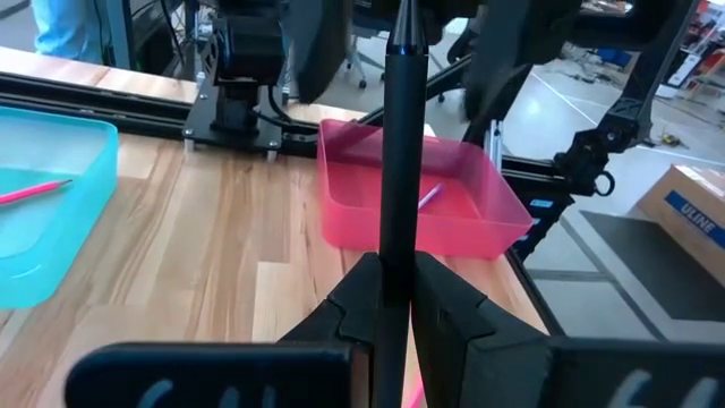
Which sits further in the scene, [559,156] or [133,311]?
[559,156]

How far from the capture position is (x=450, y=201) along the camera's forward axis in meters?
0.553

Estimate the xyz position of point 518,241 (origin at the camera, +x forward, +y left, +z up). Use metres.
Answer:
(0.703, -0.294, -0.066)

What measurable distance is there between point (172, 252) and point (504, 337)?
0.364 m

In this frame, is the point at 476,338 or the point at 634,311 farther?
the point at 634,311

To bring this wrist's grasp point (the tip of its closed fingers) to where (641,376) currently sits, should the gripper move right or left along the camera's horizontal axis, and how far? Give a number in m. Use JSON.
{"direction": "right", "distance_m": 0.018}

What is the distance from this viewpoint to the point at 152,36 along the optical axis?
1804 mm

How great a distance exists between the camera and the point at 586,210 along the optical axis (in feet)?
7.617

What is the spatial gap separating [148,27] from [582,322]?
7.908 ft

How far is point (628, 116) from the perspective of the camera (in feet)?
1.856

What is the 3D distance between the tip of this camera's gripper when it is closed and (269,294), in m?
0.269

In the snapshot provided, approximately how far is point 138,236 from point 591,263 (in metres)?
2.103

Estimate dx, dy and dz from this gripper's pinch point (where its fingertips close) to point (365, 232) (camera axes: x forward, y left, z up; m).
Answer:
(0.296, 0.010, -0.009)

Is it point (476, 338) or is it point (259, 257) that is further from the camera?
point (259, 257)

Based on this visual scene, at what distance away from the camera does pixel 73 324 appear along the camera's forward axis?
0.282 metres

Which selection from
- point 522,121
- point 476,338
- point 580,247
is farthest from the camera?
point 522,121

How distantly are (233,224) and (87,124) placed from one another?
0.179 meters

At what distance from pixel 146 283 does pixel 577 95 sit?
4.492 m

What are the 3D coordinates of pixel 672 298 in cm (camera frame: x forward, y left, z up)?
(184.4, -156.2, -46.3)

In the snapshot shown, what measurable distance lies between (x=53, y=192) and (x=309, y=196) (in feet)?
0.884

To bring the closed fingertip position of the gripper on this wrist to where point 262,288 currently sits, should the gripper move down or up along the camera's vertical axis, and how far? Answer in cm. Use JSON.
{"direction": "down", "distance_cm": 5.9}

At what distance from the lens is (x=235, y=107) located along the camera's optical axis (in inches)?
19.05

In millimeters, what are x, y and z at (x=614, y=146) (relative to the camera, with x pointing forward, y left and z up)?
(600, -412, 100)

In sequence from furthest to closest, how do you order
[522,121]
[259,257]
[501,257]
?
[522,121]
[501,257]
[259,257]

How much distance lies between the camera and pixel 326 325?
64 mm

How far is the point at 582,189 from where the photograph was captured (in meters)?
0.664

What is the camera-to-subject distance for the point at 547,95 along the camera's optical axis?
142.33 inches
